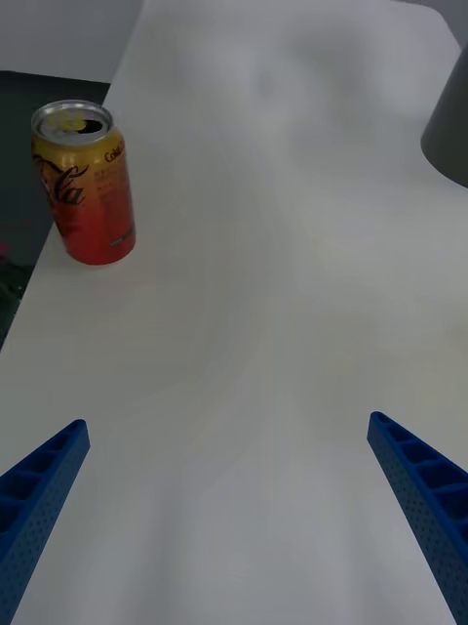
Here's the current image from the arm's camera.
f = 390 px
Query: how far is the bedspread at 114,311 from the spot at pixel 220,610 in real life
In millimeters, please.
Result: not found
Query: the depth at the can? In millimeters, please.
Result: 282
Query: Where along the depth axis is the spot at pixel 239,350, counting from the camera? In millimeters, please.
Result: 336
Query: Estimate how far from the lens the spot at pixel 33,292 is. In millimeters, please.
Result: 348
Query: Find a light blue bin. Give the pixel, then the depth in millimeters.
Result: no light blue bin in view
